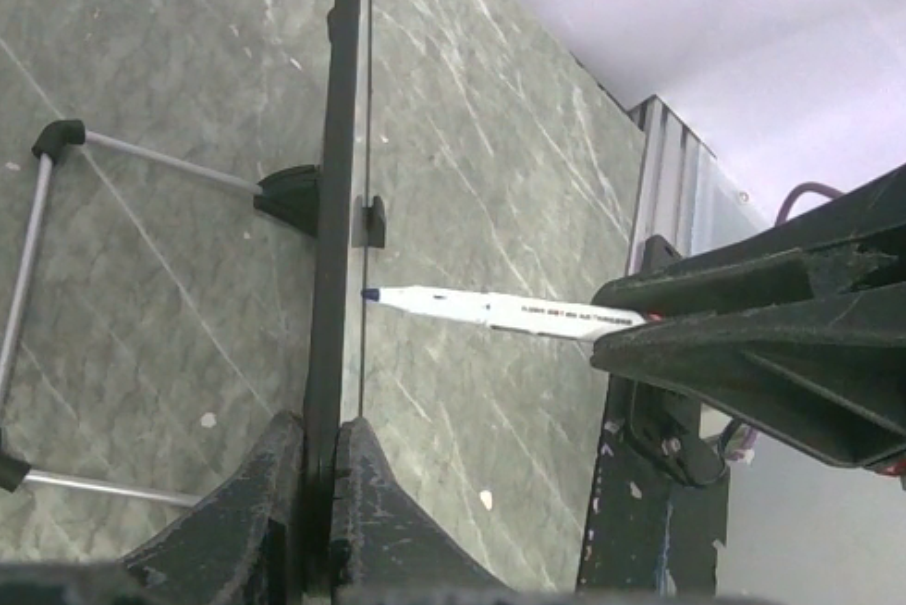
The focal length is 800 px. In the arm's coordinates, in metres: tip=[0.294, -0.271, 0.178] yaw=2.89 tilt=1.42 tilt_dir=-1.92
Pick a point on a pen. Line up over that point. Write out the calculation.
Pen: at (577, 322)
Spot straight below the gripper: (53, 585)
Error right in the image ≈ 0.079 m
Error up in the image ≈ 0.051 m
Image right, in the arm's axes = (cos(yaw), sin(yaw)) = (cos(2.89), sin(2.89)) = (-0.969, 0.249)
Image up, in the arm's axes = (-sin(yaw), cos(yaw)) = (-0.249, -0.969)
Move = error right × image right + error up × image up = 0.079 × (-0.969, 0.249) + 0.051 × (-0.249, -0.969) = (-0.089, -0.030) m
New position = tip + move = (0.294, -0.271) + (-0.089, -0.030) = (0.205, -0.301) m
Length of the move = √((-0.089)² + (-0.030)²) = 0.094 m
Lined up already (within 0.02 m)? 0.094 ≥ 0.02, so no
